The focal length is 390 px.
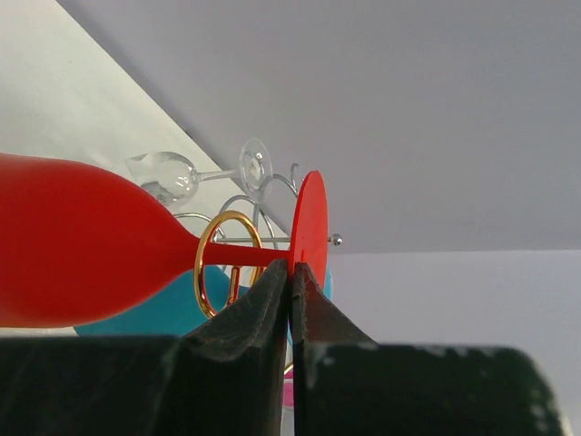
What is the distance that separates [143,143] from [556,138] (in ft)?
2.086

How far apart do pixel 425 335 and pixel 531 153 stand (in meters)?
0.570

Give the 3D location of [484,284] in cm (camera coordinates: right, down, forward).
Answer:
(51.1, 17.6, 101.0)

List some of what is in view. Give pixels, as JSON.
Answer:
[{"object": "red wine glass", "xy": [42, 240]}]

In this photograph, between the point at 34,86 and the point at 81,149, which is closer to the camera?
the point at 34,86

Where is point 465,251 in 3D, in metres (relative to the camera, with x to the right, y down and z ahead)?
(0.479, 0.091, 1.055)

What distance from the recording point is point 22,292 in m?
0.146

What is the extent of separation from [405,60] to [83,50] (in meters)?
0.415

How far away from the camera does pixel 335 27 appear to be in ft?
1.546

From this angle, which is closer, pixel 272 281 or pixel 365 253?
pixel 272 281

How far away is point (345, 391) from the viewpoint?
0.030m

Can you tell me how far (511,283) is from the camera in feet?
3.238

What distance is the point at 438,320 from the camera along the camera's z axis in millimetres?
1020

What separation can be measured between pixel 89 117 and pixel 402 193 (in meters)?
0.583

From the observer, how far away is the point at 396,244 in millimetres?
1074

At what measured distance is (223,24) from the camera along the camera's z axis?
491 mm

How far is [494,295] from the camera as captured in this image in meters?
0.992

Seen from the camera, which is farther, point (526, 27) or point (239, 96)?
point (239, 96)
